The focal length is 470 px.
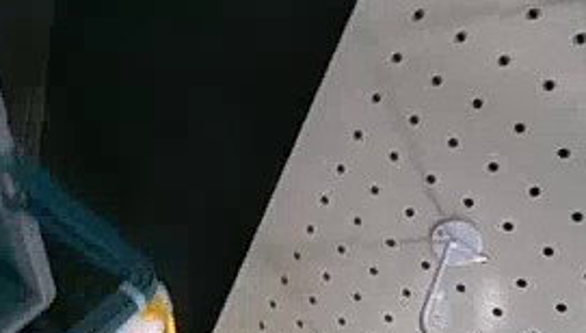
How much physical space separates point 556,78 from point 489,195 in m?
0.080

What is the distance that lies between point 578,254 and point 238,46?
0.272 m

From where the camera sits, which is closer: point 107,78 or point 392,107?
point 392,107

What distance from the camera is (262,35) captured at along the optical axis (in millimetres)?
344

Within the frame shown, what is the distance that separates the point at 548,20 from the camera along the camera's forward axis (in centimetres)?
24.5

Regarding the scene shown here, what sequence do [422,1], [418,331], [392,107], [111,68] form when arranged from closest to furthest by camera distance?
[422,1] → [392,107] → [418,331] → [111,68]

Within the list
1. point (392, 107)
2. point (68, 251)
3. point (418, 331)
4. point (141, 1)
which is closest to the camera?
point (392, 107)

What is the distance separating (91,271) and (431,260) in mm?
389

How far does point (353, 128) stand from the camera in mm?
318

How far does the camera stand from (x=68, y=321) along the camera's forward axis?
58.5 cm

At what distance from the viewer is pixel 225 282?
1.453 feet

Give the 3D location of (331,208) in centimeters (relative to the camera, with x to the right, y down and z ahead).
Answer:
(2.9, 3.1, 34.5)

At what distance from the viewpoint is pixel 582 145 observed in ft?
0.831

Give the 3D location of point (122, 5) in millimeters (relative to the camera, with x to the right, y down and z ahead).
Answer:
(-137, -131, 397)

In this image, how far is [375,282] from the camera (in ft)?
1.132

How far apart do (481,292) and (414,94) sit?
0.470ft

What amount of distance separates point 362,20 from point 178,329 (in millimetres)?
365

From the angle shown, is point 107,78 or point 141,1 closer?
point 141,1

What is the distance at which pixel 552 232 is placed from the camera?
0.899 feet

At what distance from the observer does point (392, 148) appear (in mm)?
309

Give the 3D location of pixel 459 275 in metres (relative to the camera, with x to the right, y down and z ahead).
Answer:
(0.115, 0.075, 0.311)

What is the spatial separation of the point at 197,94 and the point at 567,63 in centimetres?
26.7

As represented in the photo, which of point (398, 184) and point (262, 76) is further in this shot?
point (262, 76)
